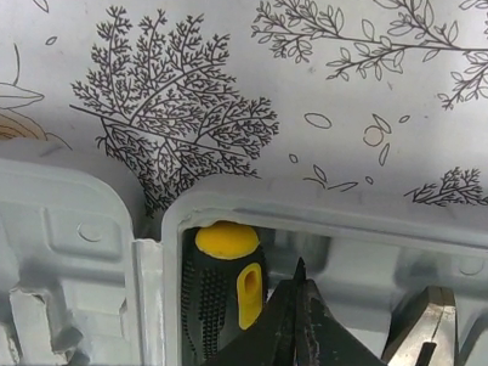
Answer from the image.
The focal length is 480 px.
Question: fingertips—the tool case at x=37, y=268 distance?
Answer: 9.0 centimetres

